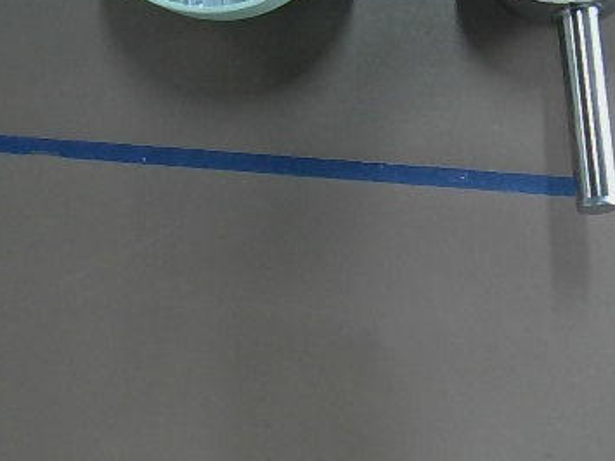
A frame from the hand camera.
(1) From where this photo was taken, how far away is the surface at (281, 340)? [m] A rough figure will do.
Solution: About 0.42 m from the camera.
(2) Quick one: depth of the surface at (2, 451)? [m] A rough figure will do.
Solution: The surface at (2, 451) sits about 0.44 m away.
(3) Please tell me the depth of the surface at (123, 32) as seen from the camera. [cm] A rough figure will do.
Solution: Looks like 45 cm.
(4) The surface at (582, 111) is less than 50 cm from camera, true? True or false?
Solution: true
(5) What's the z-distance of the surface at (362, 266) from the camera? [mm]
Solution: Roughly 416 mm from the viewpoint.
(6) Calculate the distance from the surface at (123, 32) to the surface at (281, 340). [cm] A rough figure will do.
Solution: It comes to 19 cm.
